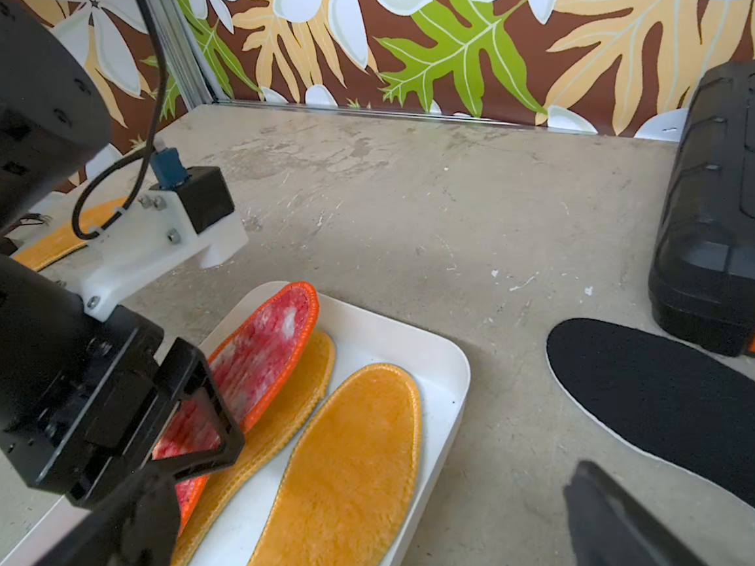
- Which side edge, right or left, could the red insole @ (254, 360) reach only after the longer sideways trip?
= right
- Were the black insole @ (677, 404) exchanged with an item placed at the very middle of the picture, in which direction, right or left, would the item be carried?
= right
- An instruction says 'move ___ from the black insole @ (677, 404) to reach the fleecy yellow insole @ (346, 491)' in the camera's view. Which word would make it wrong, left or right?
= right
